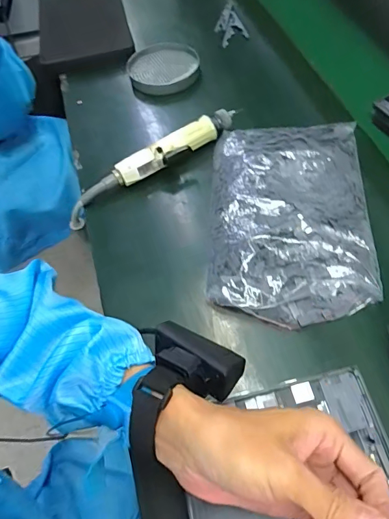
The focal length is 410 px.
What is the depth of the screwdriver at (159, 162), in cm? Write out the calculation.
Opposite edges: (71, 220), (237, 111)
Actual size across the view: about 26.3 cm
Size in the image = sqrt((237 - 71)^2 + (220 - 111)^2) = 199 px
Distance from the camera = focal length * actual size / size in the image = 410 * 26.3 / 199 = 54.2 cm
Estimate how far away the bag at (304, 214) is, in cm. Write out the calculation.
Opposite edges: (293, 127), (293, 330)
Actual size across the view: about 23.9 cm
Size in the image = 330 - 127 = 203 px
Distance from the camera = focal length * actual size / size in the image = 410 * 23.9 / 203 = 48.3 cm
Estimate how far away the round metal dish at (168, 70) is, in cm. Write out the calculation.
Opposite edges: (126, 70), (200, 70)
Actual size across the view: about 11.9 cm
Size in the image = 200 - 126 = 74 px
Distance from the camera = focal length * actual size / size in the image = 410 * 11.9 / 74 = 65.9 cm
